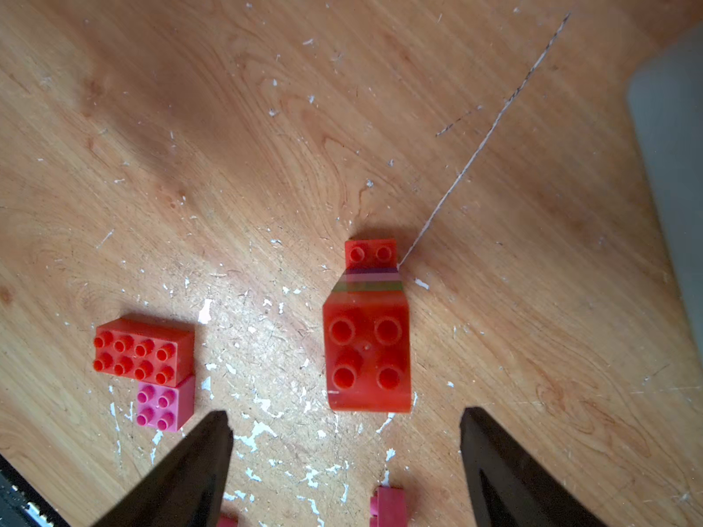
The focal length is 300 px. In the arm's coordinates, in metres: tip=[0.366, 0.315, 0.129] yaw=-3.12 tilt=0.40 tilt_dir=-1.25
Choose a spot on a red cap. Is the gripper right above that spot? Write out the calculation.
Red cap: at (366, 356)
Going straight down, the gripper lands at: (351, 403)
Error right in the picture ≈ 0.005 m
Error up in the picture ≈ 0.017 m
Picture right, in the arm's axes = (cos(yaw), sin(yaw)) = (cos(-3.12), sin(-3.12)) = (-1.000, -0.022)
Picture up, in the arm's axes = (-sin(yaw), cos(yaw)) = (0.022, -1.000)
Move = error right * picture right + error up * picture up = 0.005 * (-1.000, -0.022) + 0.017 * (0.022, -1.000) = (-0.005, -0.017) m
New position = tip + move = (0.366, 0.315) + (-0.005, -0.017) = (0.361, 0.298) m
Length of the move = sqrt((-0.005)^2 + (-0.017)^2) = 0.018 m
Lined up (within 0.02 m)? 0.018 < 0.02, so yes
